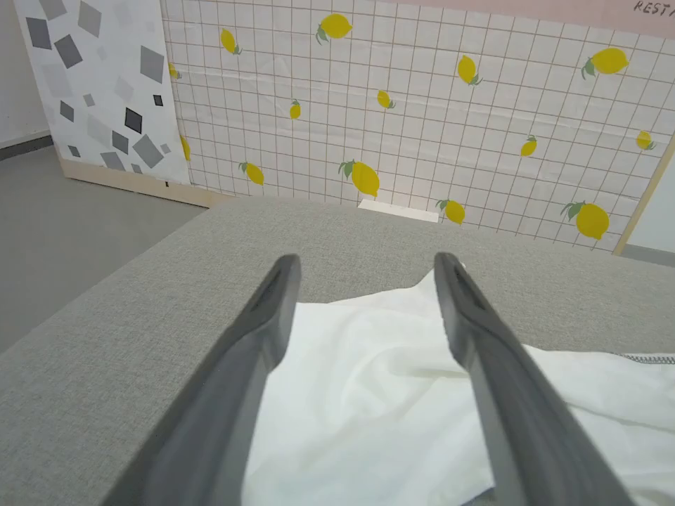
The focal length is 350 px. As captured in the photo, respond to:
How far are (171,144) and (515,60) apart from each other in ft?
3.174

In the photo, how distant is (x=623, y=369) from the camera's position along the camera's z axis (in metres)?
0.216

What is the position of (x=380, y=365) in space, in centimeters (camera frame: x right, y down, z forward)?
(2.8, 7.4, 22.6)

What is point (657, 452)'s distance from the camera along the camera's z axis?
0.179m

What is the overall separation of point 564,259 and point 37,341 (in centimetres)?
48.5

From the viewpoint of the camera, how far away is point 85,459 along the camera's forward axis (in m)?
0.186

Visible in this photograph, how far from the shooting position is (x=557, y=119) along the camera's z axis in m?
0.727

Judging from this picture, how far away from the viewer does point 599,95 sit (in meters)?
0.678

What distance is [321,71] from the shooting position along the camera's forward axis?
821 mm

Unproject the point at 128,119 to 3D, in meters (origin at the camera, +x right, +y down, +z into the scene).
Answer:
(-0.642, -0.413, 1.059)

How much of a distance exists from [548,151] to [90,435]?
91.8 centimetres

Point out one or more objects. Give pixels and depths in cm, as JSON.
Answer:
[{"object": "tiled lemon-print panel", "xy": [436, 105], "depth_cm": 78.7}]

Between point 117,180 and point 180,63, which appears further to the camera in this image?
point 117,180

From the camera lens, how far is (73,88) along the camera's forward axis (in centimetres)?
105.6

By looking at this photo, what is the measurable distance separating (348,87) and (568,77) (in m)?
0.489

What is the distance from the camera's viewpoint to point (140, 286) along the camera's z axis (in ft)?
1.025

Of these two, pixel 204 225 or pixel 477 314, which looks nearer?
pixel 477 314

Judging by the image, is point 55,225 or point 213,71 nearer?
point 213,71
